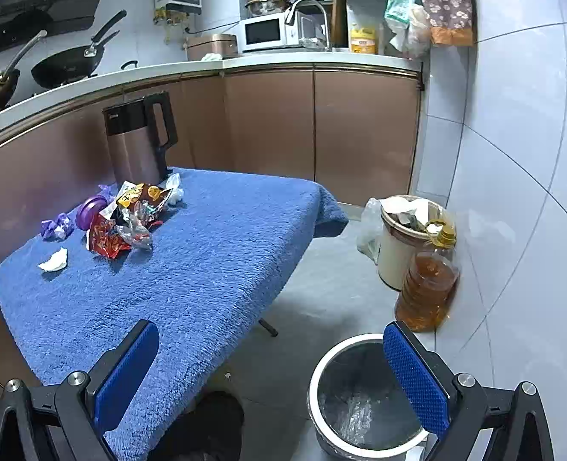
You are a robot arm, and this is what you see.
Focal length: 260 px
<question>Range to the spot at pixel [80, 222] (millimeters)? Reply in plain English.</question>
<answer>The range from the camera to the spot at pixel [80, 222] is 412 millimeters.</answer>
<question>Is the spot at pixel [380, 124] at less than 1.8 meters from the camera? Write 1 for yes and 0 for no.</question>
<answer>1</answer>
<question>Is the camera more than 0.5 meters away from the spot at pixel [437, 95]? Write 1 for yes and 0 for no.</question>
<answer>1</answer>
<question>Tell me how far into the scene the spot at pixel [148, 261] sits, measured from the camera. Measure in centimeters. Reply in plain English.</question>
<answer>From the lens, the spot at pixel [148, 261] is about 36.8 centimeters away.</answer>
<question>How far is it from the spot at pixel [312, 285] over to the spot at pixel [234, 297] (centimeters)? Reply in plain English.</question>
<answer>The spot at pixel [234, 297] lies at a distance from the spot at pixel [312, 285] of about 68.2 centimeters.</answer>
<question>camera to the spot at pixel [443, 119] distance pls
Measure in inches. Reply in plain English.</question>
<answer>The spot at pixel [443, 119] has a depth from the camera of 29.8 inches.</answer>
